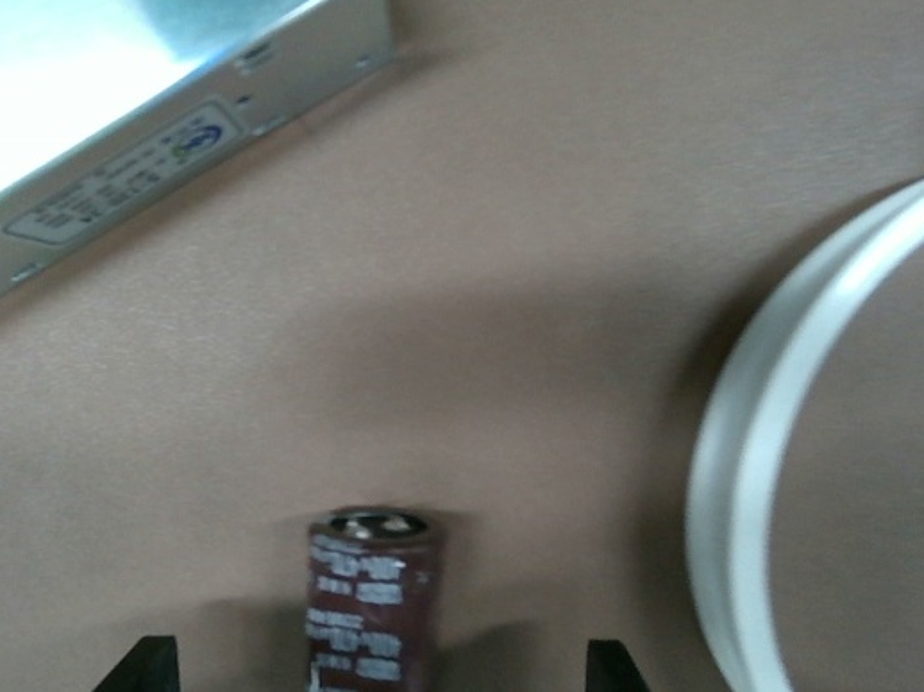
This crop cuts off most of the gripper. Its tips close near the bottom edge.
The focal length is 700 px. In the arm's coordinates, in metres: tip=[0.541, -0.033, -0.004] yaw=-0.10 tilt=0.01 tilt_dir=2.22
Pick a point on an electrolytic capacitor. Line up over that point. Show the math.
Electrolytic capacitor: at (372, 669)
Going straight down, the gripper lands at: (382, 677)
Offset right in the image ≈ 0.000 m
Offset up in the image ≈ 0.013 m
Image right, in the arm's axes = (cos(yaw), sin(yaw)) = (cos(-0.10), sin(-0.10)) = (0.995, -0.100)
Image up, in the arm's axes = (-sin(yaw), cos(yaw)) = (0.100, 0.995)
Move = offset right · image right + offset up · image up = 0.000 · (0.995, -0.100) + 0.013 · (0.100, 0.995) = (0.001, 0.013) m
Goal = tip + move = (0.541, -0.033) + (0.001, 0.013) = (0.542, -0.020) m
Distance to move = √(0.001² + 0.013²) = 0.013 m
Lined up before the move (within 0.02 m)? 0.013 < 0.02, so yes
